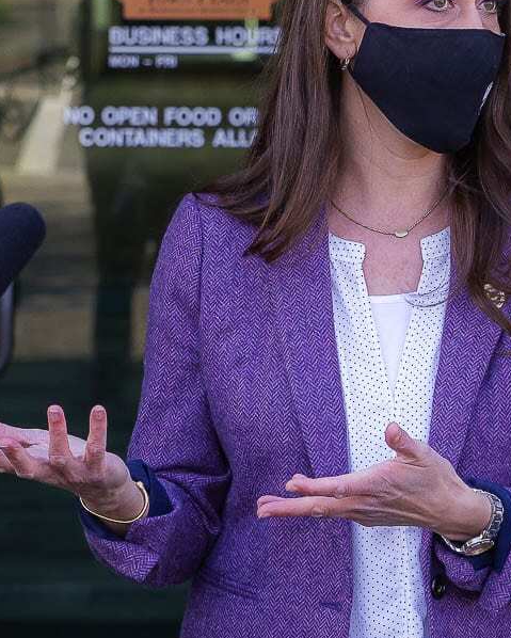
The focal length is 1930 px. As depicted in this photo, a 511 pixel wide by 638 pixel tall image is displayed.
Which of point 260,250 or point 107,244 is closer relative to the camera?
point 260,250

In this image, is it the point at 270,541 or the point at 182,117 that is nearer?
the point at 270,541

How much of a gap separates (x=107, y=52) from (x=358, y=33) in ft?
6.99

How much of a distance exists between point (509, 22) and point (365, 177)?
0.27 m

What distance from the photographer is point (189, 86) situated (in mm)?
4512

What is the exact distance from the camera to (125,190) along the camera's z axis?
457 centimetres

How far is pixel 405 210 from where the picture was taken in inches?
96.6

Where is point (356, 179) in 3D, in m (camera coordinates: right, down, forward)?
(0.13, -0.18, 2.49)

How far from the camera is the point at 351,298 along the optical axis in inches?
93.9

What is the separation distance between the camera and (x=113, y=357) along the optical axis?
464 cm

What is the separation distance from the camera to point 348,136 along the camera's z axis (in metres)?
2.52

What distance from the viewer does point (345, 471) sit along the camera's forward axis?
229cm

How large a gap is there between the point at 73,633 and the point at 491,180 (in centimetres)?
255

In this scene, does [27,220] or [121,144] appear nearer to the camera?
[27,220]

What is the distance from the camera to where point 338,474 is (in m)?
2.28

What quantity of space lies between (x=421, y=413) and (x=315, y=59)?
49 cm

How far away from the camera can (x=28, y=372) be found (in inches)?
182

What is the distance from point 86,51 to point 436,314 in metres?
2.33

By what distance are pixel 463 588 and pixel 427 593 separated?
0.19 ft

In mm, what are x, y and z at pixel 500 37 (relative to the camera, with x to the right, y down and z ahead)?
(307, -352, 2418)

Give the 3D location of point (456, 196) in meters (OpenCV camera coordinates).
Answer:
(0.26, -0.16, 2.47)
